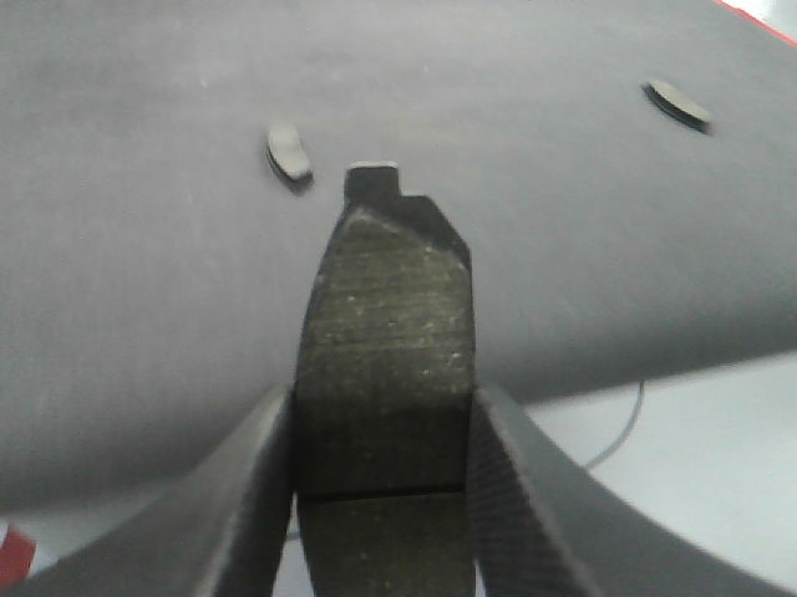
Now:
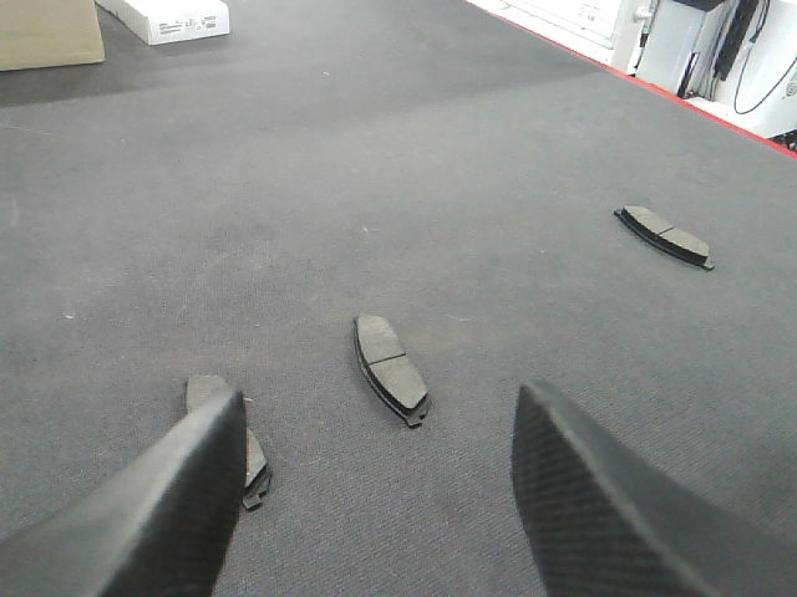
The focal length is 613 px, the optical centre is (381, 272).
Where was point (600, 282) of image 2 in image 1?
[603, 126]
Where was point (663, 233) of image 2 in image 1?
[676, 102]
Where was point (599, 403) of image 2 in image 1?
[561, 189]
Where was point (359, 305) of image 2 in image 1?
[403, 109]
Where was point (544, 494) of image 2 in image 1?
on the gripper
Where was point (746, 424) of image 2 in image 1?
[675, 221]
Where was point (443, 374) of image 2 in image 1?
[450, 155]
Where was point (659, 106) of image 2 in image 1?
[732, 23]
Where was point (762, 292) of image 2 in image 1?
[745, 154]
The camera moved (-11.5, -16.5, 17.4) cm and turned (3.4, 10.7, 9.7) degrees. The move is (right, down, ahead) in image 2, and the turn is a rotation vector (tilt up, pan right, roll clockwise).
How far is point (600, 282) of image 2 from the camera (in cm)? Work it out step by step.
In image 1: (603, 126)
Lens distortion: small
With the camera's turn undone = (603, 126) rotated by (-3.4, -10.7, -9.7) degrees = (456, 146)
Parallax in x = 456 - 600 = -144 px
Pixels from centre = 456 - 381 = 75 px
Depth = (focal length · move right - pixels from centre · move ahead) / parallax = (613 · (-11.5) - 75 · 17.4) / (-144) = (-7049.5 - 1305) / (-144) = -8354.5 / (-144) = 58.0 cm
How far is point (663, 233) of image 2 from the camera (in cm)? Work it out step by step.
In image 1: (676, 102)
Lens distortion: small
With the camera's turn undone = (676, 102) rotated by (-3.4, -10.7, -9.7) degrees = (516, 116)
Parallax in x = 516 - 663 = -147 px
Pixels from centre = 516 - 381 = 135 px
Depth = (focal length · move right - pixels from centre · move ahead) / parallax = (613 · (-11.5) - 135 · 17.4) / (-147) = (-7049.5 - 2349) / (-147) = -9398.5 / (-147) = 63.9 cm
